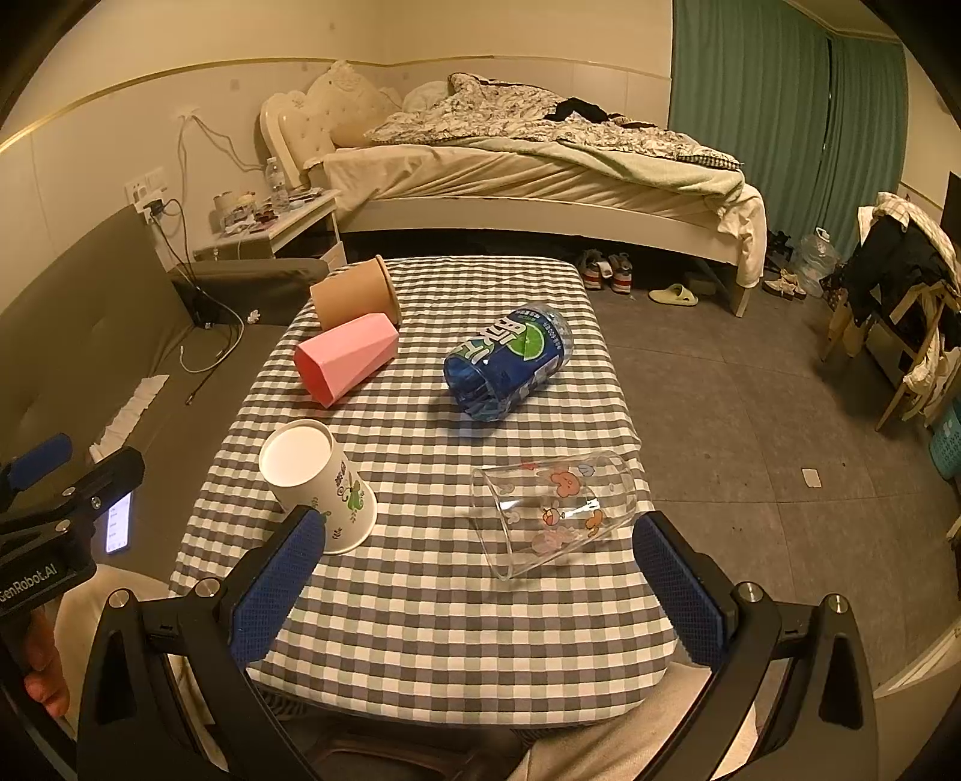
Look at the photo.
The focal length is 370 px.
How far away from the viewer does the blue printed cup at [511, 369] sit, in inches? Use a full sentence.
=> From the lens, the blue printed cup at [511, 369] is about 11.5 inches away.
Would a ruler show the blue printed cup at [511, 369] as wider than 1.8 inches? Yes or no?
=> yes
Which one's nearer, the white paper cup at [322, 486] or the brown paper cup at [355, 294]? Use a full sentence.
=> Of the white paper cup at [322, 486] and the brown paper cup at [355, 294], the camera is closer to the white paper cup.
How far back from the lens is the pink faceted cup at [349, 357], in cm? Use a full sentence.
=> Looking through the camera, the pink faceted cup at [349, 357] is about 32.0 centimeters away.
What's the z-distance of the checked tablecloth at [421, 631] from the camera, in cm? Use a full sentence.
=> Seen from the camera, the checked tablecloth at [421, 631] lies at a depth of 20.3 centimeters.
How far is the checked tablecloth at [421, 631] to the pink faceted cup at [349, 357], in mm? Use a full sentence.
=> The direct distance between the checked tablecloth at [421, 631] and the pink faceted cup at [349, 357] works out to 235 millimeters.
